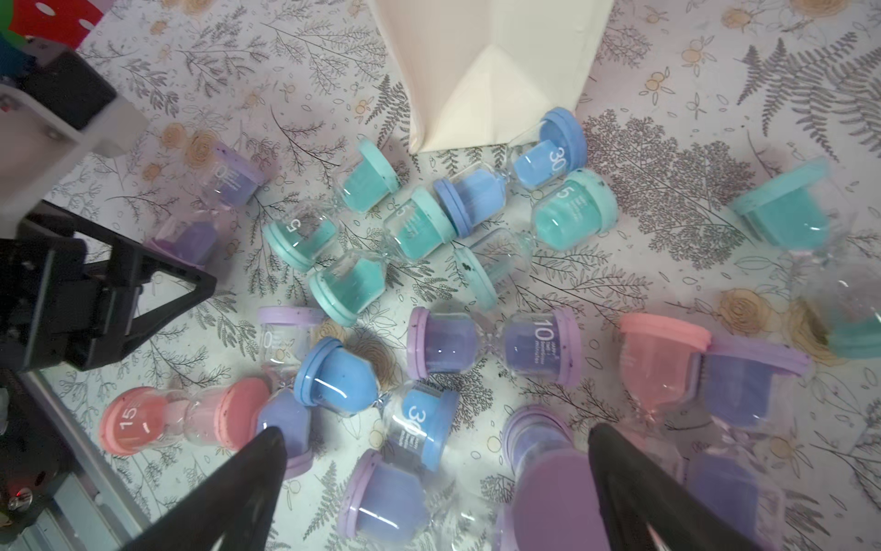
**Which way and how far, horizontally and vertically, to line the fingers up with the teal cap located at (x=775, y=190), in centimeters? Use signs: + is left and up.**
-19.4, 4.7

